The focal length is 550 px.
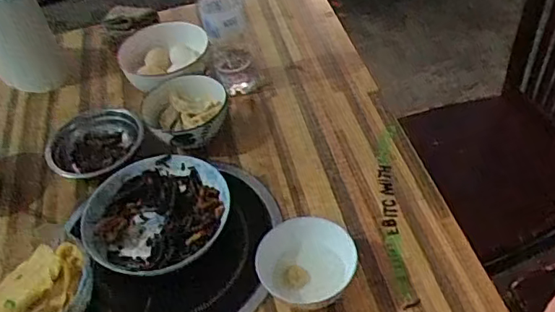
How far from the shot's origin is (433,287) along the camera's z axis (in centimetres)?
65.2

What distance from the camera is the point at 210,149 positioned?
857 mm

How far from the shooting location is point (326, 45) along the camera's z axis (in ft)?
3.391

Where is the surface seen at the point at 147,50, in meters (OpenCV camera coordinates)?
(-0.231, -0.188, 0.984)

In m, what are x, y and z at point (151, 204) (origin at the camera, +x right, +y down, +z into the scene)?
(-0.178, 0.069, 0.784)

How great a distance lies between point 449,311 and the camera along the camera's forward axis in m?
0.629

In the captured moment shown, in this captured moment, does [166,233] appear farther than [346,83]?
No

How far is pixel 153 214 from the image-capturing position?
2.545 feet

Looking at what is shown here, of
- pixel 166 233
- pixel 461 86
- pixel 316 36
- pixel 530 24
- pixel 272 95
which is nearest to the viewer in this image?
pixel 166 233

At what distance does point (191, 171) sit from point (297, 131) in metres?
0.174

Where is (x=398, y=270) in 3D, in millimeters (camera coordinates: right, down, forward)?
(146, 138, 670)

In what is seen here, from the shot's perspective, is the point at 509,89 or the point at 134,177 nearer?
the point at 134,177

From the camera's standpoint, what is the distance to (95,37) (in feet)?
3.653

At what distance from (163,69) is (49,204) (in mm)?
301

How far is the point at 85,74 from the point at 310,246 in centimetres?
72.2

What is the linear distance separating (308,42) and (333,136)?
0.853 ft

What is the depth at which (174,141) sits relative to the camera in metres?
0.821

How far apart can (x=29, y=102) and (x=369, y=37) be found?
5.872ft

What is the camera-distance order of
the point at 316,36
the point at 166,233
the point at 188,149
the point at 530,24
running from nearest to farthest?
the point at 166,233, the point at 188,149, the point at 316,36, the point at 530,24

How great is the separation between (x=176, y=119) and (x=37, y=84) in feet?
1.565

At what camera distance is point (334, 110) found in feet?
2.951

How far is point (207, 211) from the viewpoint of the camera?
2.449 ft
